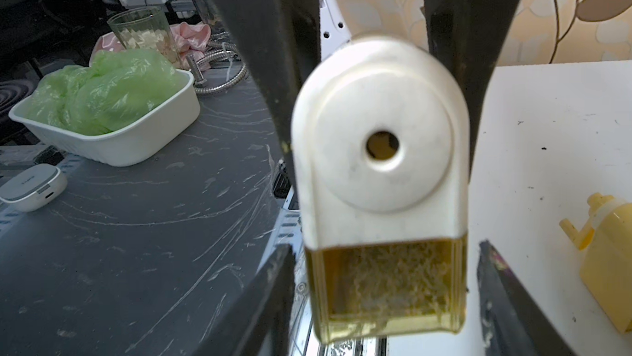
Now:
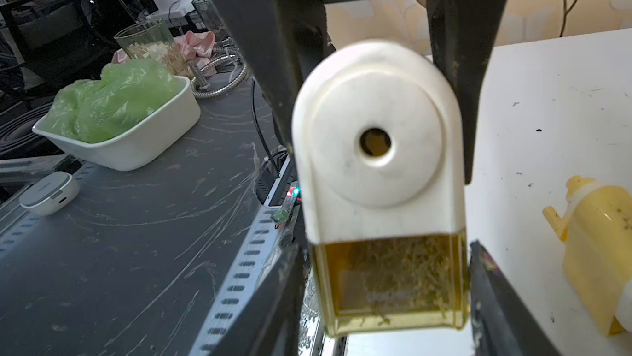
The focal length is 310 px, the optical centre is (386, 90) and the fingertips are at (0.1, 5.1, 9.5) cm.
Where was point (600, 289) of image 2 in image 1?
[621, 291]
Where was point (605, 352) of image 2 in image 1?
[619, 347]
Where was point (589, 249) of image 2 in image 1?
[615, 257]
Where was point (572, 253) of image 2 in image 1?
[592, 260]
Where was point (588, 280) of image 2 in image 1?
[607, 284]
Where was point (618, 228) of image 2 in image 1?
out of view
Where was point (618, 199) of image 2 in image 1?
out of view
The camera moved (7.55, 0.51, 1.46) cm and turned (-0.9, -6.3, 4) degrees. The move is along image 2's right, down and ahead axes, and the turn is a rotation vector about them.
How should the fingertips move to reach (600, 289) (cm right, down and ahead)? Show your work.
In image 1: (621, 291)
Lens distortion: small
With the camera's turn undone = (621, 291) rotated by (0.9, 6.3, -4) degrees = (692, 284)
Shift in x = 692 − 600 = 92 px
Pixels from centre = 692 − 386 = 306 px
Depth = (focal length × move right − pixels from centre × move ahead) ÷ shift = (310 × 7.55 − 306 × 1.46) ÷ 92 = (2340.5 − 446.76) ÷ 92 = 1893.74 ÷ 92 = 20.6 cm
Right of the camera ≈ 14.2 cm
Down from the camera ≈ 12.4 cm
From the fingertips = (right, down, depth) − fingertips = (14.2, 12.4, 20.6) − (0.1, 5.1, 9.5) = (14.1, 7.3, 11.1) cm
Is that point where the fingertips would close? no
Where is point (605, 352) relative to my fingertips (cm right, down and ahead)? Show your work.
In image 1: (619, 347)
Lens distortion: small
With the camera's turn undone = (619, 347) rotated by (0.9, 6.3, -4) degrees = (693, 344)
Shift in x = 693 − 605 = 88 px
Pixels from centre = 693 − 386 = 307 px
Depth = (focal length × move right − pixels from centre × move ahead) ÷ shift = (310 × 7.55 − 307 × 1.46) ÷ 88 = (2340.5 − 448.22) ÷ 88 = 1892.28 ÷ 88 = 21.5 cm
Right of the camera ≈ 15.2 cm
Down from the camera ≈ 17.0 cm
From the fingertips = (right, down, depth) − fingertips = (15.2, 17.0, 21.5) − (0.1, 5.1, 9.5) = (15.1, 11.9, 12.0) cm
Is that point where the fingertips would close? no
